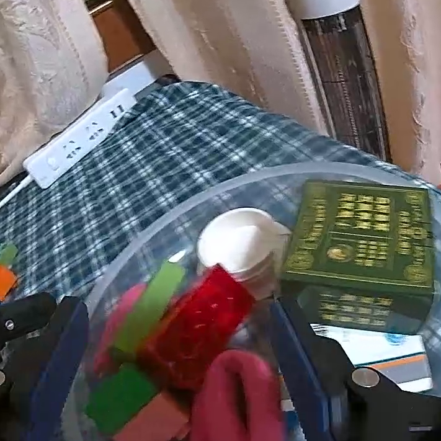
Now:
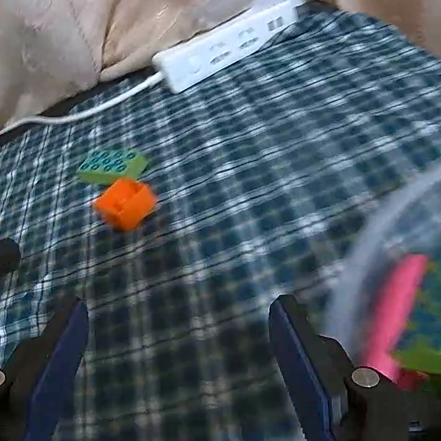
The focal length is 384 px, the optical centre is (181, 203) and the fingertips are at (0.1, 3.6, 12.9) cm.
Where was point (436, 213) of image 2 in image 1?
[173, 253]
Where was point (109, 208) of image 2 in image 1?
out of view
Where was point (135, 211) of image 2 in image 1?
[1, 287]
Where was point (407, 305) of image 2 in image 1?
[117, 327]
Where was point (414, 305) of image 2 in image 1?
[123, 326]
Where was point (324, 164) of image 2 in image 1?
[120, 227]
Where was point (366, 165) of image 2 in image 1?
[148, 220]
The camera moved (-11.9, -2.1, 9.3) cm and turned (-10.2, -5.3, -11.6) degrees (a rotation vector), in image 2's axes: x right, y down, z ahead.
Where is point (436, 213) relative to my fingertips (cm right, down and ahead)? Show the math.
Same point in image 1: (173, 253)
Lens distortion: too large to triangulate
Estimated depth ~ 17.3 cm
Right of the camera ~ 13.7 cm
Down from the camera ~ 0.5 cm
From the fingertips = (right, down, depth) - fingertips = (13.7, 0.5, 17.3) - (0.1, 3.6, 12.9) = (13.6, -3.1, 4.4) cm
Between the fingers? no
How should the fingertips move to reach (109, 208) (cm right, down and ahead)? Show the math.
Same point in image 1: out of view, so can't triangulate
Estimated depth ~ 27.5 cm
Right of the camera = (x - centre x) * depth / focal length = (109 - 181) * 27.5 / 384 = -5.2 cm
Down from the camera = (y - centre y) * depth / focal length = (208 - 203) * 27.5 / 384 = 0.4 cm
From the fingertips = (right, down, depth) - fingertips = (-5.2, 0.4, 27.5) - (0.1, 3.6, 12.9) = (-5.3, -3.2, 14.6) cm
Between the fingers? no
